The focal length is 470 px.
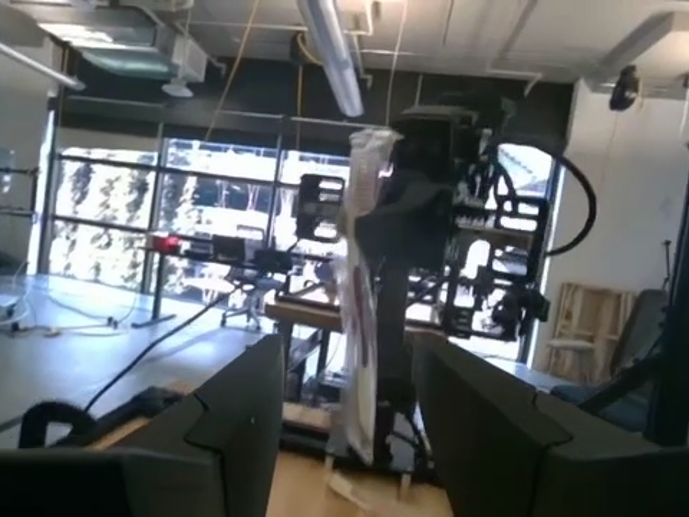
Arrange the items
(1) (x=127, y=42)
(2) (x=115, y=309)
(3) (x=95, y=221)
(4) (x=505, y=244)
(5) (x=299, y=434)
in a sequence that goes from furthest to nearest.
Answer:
1. (3) (x=95, y=221)
2. (2) (x=115, y=309)
3. (1) (x=127, y=42)
4. (5) (x=299, y=434)
5. (4) (x=505, y=244)

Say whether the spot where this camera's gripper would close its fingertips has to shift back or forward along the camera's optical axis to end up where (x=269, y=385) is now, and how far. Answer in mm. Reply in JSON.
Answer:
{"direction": "back", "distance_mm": 29}

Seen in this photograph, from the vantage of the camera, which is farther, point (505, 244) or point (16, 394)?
point (16, 394)

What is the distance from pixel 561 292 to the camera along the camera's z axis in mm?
4530

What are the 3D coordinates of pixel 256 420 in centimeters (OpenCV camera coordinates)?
(-1.4, 2.5, 7.2)

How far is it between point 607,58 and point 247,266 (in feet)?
12.093

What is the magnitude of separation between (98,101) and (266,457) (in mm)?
5981

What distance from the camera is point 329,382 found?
2.800 m

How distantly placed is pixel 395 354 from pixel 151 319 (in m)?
4.307

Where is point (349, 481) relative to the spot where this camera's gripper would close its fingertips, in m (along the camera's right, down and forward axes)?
(0.004, 0.273, 0.498)

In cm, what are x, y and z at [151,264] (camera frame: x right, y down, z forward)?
(-213.3, 7.2, 497.6)

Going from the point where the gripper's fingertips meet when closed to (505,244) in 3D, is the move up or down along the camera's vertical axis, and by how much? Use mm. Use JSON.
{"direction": "up", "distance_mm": 29}

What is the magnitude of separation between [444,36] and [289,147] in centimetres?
184.4

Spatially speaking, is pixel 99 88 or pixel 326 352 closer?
pixel 326 352

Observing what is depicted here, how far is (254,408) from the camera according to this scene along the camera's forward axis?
0.231ft

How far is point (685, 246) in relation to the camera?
0.588 meters

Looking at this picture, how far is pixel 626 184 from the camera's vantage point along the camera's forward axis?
4.470 metres

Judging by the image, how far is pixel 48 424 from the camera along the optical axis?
588mm

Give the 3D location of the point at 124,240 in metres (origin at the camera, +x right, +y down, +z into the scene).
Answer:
(-2.462, -0.200, 5.010)

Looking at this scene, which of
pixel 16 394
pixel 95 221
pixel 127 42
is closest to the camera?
pixel 16 394

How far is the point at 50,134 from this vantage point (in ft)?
16.494

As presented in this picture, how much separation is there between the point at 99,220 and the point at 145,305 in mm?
1148

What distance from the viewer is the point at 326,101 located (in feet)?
16.161

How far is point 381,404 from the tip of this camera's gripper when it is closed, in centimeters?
58.7

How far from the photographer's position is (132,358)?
11.352 ft

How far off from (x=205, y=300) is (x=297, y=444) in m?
4.341

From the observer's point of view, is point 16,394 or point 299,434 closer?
point 299,434
